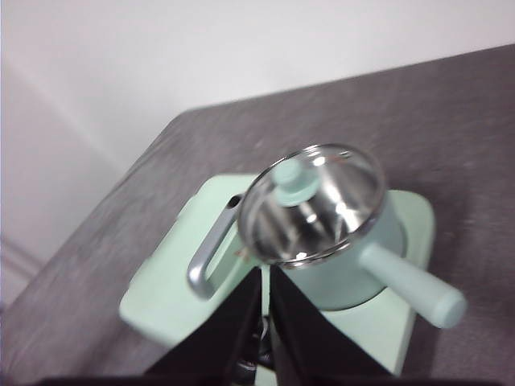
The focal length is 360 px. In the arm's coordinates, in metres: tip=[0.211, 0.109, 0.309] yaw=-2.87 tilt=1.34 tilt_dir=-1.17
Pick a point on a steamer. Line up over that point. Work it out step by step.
Steamer: at (354, 253)
Going straight down, the gripper lands: below the image
Offset right in the image ≈ 0.004 m
Offset up in the image ≈ 0.140 m
Image right, in the arm's axes = (cos(yaw), sin(yaw)) = (cos(-2.87), sin(-2.87)) = (-0.963, -0.268)
Image up, in the arm's axes = (-sin(yaw), cos(yaw)) = (0.268, -0.963)
Move = offset right × image right + offset up × image up = 0.004 × (-0.963, -0.268) + 0.140 × (0.268, -0.963) = (0.034, -0.136) m
New position = tip + move = (0.211, 0.109) + (0.034, -0.136) = (0.245, -0.027) m
Distance to move = √(0.034² + (-0.136)²) = 0.140 m
Lined up already (within 0.02 m)? 0.140 ≥ 0.02, so no
